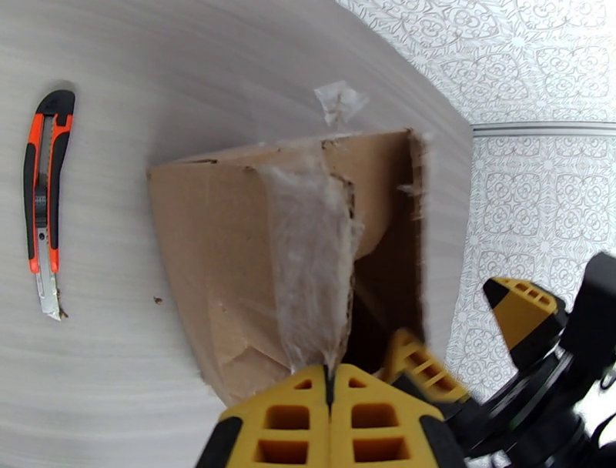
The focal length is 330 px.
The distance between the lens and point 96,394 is 8.2in.
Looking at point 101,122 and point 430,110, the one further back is point 430,110.
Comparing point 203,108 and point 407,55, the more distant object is point 407,55.
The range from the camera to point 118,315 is 9.2in.
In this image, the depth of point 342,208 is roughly 3.2in.
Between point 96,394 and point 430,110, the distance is 27.5in.
